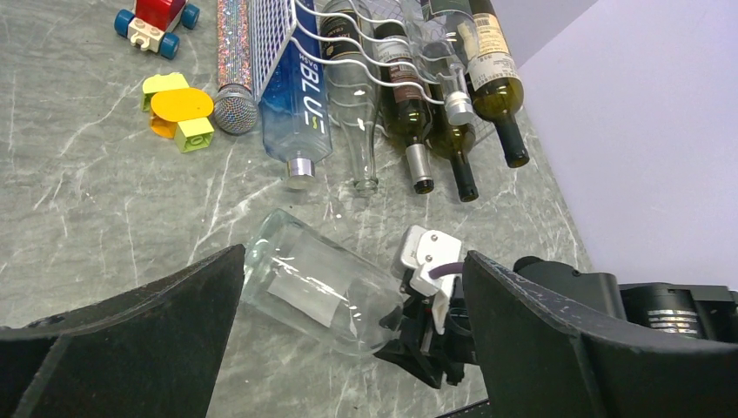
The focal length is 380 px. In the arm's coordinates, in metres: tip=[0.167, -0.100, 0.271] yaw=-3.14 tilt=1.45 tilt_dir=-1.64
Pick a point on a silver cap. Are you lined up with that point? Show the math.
Silver cap: at (300, 167)
Going straight down, the gripper lands at: (203, 354)
Offset right in the picture ~ 0.046 m
Offset up in the picture ~ 0.192 m
Picture right, in the arm's axes = (cos(yaw), sin(yaw)) = (cos(-3.14), sin(-3.14)) = (-1.000, -0.002)
Picture up, in the arm's axes = (-sin(yaw), cos(yaw)) = (0.002, -1.000)
Move = offset right * picture right + offset up * picture up = 0.046 * (-1.000, -0.002) + 0.192 * (0.002, -1.000) = (-0.046, -0.192) m
Goal = tip + move = (0.167, -0.100) + (-0.046, -0.192) = (0.121, -0.292) m
Distance to move = sqrt((-0.046)**2 + (-0.192)**2) = 0.197 m
Lined up (within 0.02 m)? 0.197 >= 0.02, so no
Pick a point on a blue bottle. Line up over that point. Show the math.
Blue bottle: at (293, 106)
Going straight down, the gripper lands at: (203, 354)
Offset right in the picture ~ 0.020 m
Offset up in the picture ~ 0.251 m
Picture right, in the arm's axes = (cos(yaw), sin(yaw)) = (cos(-3.14), sin(-3.14)) = (-1.000, -0.002)
Picture up, in the arm's axes = (-sin(yaw), cos(yaw)) = (0.002, -1.000)
Move = offset right * picture right + offset up * picture up = 0.020 * (-1.000, -0.002) + 0.251 * (0.002, -1.000) = (-0.019, -0.251) m
Goal = tip + move = (0.167, -0.100) + (-0.019, -0.251) = (0.148, -0.351) m
Distance to move = sqrt((-0.019)**2 + (-0.251)**2) = 0.252 m
Lined up before moving (within 0.02 m)? 0.252 >= 0.02, so no
